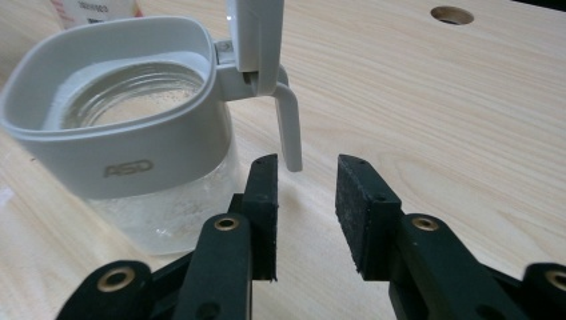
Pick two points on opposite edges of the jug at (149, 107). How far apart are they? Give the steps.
True size ≈ 11.9 cm
Opposite edges: (133, 18), (175, 251)
Size in the image = sqrt((175 - 133)^2 + (251 - 18)^2) = 237 px
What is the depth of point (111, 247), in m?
0.174
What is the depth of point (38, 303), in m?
0.155
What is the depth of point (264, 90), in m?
0.116
